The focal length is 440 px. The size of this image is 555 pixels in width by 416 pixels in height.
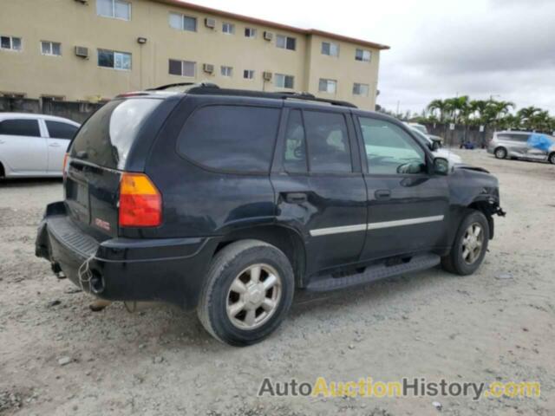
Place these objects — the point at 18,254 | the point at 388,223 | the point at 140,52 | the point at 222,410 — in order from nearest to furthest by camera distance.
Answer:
the point at 222,410 < the point at 388,223 < the point at 18,254 < the point at 140,52

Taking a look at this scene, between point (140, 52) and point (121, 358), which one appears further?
point (140, 52)

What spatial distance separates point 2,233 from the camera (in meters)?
5.80

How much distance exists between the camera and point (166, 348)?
10.4 ft

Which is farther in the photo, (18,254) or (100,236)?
(18,254)

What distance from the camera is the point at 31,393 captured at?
2588mm

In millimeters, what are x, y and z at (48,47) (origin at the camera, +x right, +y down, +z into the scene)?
(-11328, -7975, 21656)

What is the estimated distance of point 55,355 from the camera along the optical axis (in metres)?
3.00

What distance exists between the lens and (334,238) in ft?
11.7

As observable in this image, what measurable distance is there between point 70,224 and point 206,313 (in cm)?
139

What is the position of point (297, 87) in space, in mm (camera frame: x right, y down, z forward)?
(1420, -8429, 30438)

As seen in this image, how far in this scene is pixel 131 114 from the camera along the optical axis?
9.92ft

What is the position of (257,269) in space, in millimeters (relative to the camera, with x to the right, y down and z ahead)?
(-141, 448, 3154)

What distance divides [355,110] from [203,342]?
233cm

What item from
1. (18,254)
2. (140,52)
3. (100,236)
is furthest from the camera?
(140,52)

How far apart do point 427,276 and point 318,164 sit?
2.28 meters

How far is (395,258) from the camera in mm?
4242

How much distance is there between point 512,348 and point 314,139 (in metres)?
2.23

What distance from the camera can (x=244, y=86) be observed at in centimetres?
2761

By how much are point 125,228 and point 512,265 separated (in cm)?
480

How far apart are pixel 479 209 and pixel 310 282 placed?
264 centimetres

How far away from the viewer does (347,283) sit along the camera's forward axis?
3707mm

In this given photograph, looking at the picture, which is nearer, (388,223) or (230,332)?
(230,332)
